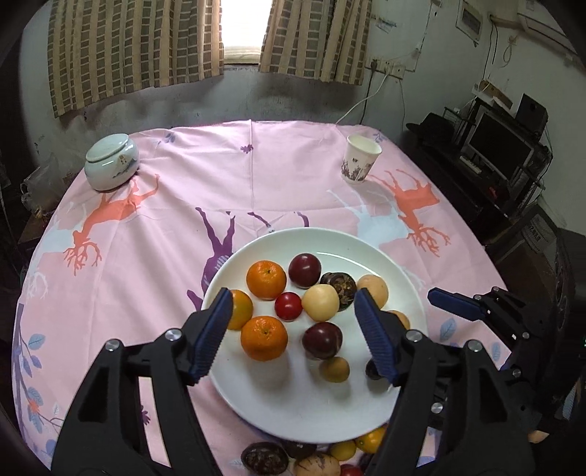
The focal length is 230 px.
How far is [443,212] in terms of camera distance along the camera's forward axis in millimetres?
401

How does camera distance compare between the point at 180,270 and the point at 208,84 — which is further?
the point at 208,84

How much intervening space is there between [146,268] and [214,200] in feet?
0.53

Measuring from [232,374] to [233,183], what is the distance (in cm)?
31.6

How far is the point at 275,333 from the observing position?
19.3 cm

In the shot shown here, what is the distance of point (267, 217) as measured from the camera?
344 mm

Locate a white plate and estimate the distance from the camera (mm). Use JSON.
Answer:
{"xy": [311, 233], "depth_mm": 296}

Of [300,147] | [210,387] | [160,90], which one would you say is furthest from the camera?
[160,90]

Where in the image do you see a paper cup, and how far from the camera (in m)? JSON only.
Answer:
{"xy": [361, 157], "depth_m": 0.388}

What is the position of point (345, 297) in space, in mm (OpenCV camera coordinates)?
(59, 73, 241)

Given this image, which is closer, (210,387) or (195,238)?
(210,387)

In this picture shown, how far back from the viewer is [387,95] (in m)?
0.98

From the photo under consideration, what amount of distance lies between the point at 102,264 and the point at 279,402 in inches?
11.92

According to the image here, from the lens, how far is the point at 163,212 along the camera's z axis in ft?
1.07

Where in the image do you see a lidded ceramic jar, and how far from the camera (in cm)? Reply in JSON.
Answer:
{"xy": [112, 167], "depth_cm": 31.9}

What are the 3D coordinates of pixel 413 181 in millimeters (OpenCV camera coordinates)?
(278, -118, 457)

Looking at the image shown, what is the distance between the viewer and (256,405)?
0.16 metres

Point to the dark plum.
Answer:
(371, 371)

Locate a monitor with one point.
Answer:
(502, 147)

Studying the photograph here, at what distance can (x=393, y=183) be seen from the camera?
446 mm

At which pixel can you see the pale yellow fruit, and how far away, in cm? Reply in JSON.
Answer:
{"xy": [321, 302], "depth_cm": 21.6}

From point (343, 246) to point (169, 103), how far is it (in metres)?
1.02

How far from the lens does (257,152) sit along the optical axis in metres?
0.46
